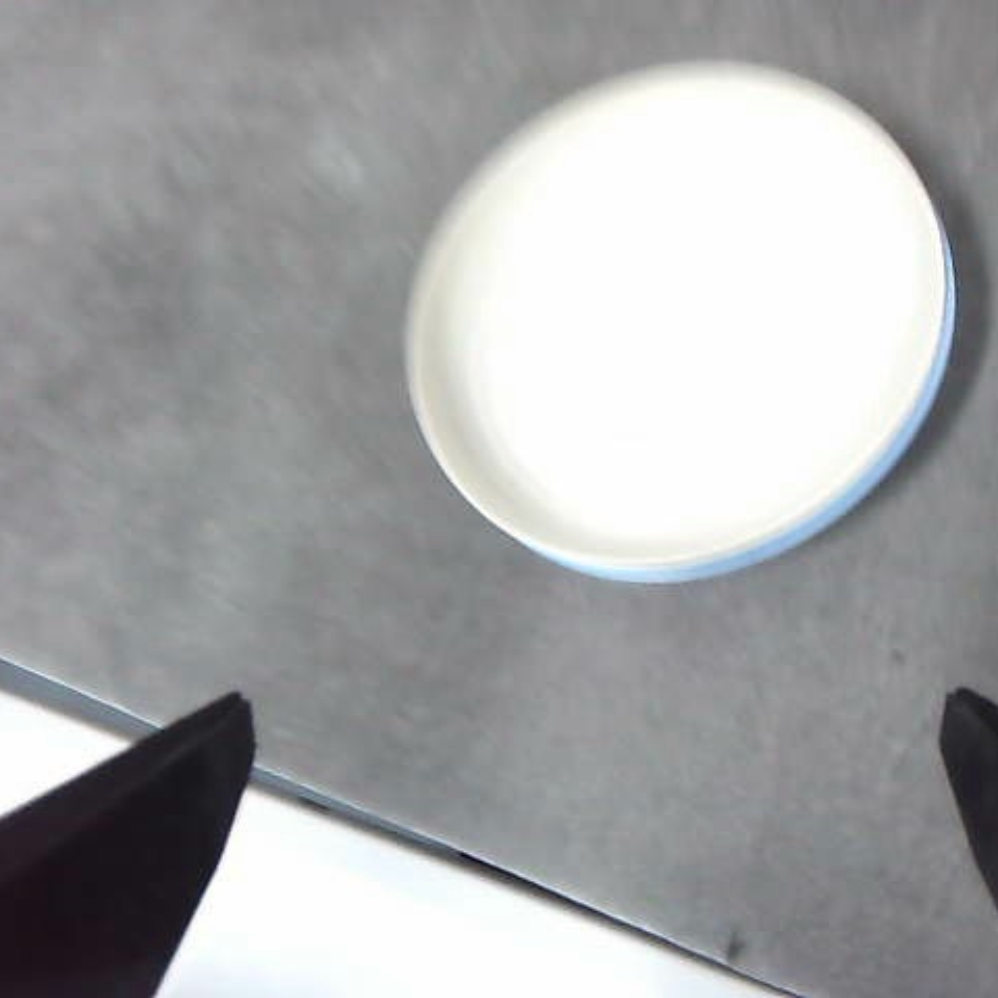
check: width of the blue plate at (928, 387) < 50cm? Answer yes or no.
yes
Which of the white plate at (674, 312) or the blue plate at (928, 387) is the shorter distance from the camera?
the blue plate
